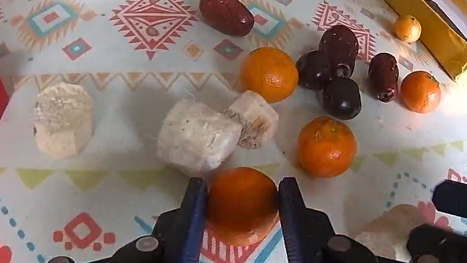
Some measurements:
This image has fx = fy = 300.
Does the pale peeled chunk near (196, 137) stretch wider than 2 inches? Yes or no?
No.
How far away from the viewer does the yellow box near (461, 62) sit, in inches? Use a full sentence.
Judging by eye, the yellow box near (461, 62) is 10.4 inches from the camera.
Along the viewing direction, how far away is the small orange near (326, 141), in inches? Use a full sentence.
The small orange near (326, 141) has a depth from the camera of 5.8 inches.
